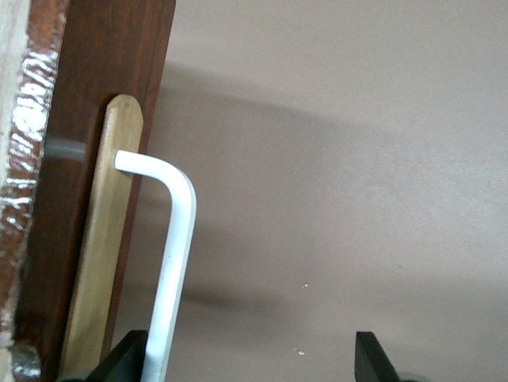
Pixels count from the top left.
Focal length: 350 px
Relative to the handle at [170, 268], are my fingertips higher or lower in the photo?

Lower

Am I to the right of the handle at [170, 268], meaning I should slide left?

Yep

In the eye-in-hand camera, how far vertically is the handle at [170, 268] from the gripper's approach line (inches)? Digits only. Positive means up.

1.8

